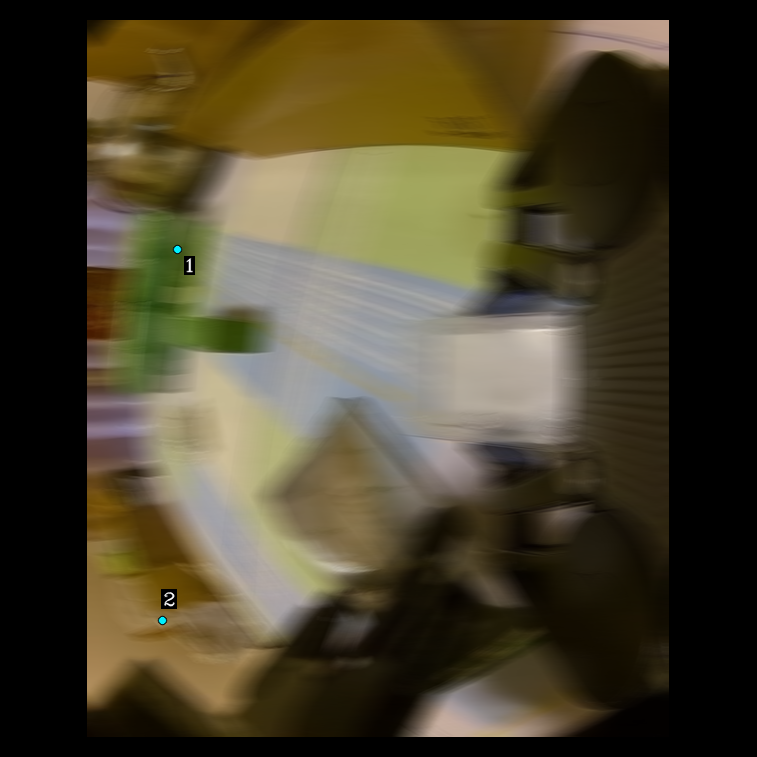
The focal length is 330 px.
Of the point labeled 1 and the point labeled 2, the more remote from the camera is the point labeled 2.
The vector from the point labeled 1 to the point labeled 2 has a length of 137.1 centimeters.
